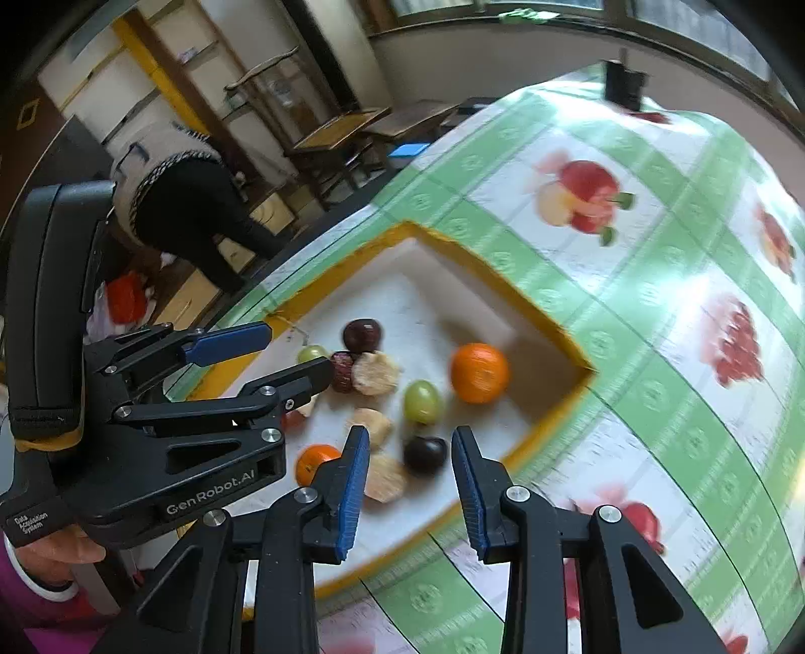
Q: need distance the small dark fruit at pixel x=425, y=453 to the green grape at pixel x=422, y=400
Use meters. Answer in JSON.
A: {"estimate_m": 0.032}
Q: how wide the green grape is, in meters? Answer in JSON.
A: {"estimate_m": 0.024}
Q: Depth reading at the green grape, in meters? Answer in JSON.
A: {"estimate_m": 0.185}
